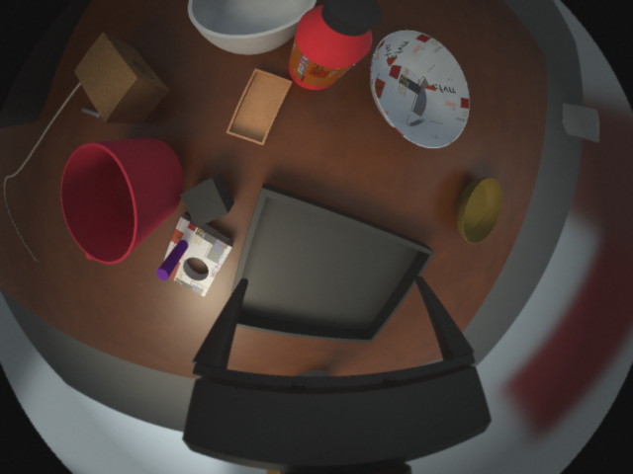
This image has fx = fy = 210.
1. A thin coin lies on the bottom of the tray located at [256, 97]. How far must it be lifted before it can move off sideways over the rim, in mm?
8 mm
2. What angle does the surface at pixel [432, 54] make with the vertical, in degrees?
27 deg
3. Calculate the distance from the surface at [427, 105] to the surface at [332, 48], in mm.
157 mm
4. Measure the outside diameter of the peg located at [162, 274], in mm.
12 mm
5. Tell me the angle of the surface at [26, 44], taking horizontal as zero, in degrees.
90 deg
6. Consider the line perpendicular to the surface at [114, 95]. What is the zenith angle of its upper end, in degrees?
0 deg
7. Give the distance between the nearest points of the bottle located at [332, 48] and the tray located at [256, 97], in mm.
4 mm
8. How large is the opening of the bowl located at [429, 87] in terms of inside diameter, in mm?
117 mm
